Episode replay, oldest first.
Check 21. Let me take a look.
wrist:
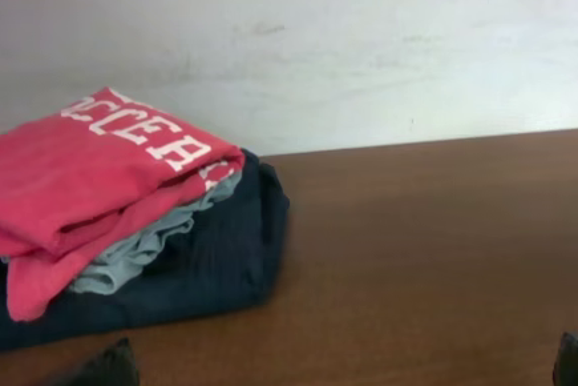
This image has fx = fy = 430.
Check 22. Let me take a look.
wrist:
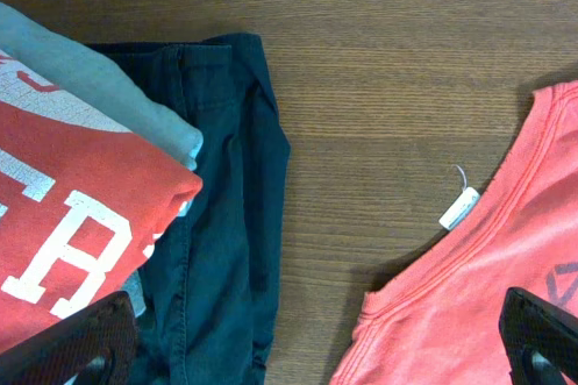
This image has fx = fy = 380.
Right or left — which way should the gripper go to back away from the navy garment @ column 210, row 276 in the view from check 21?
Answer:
right
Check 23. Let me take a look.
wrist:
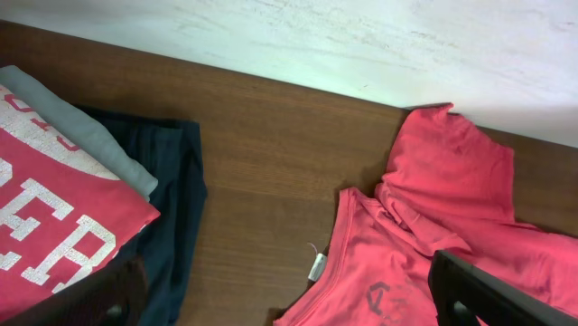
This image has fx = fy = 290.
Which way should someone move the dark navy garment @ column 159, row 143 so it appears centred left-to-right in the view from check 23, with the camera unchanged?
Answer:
right
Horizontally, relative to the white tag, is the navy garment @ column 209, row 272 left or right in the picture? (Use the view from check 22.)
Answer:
left
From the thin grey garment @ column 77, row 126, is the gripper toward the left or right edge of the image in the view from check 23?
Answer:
right
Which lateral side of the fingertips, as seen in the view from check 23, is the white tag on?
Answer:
right
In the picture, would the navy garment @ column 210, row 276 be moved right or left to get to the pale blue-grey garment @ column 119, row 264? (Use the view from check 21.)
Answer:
left
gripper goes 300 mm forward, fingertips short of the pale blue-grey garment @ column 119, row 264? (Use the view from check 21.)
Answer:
no
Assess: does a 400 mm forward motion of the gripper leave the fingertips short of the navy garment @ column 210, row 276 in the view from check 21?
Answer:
no
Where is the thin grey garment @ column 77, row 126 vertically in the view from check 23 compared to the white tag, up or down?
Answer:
up
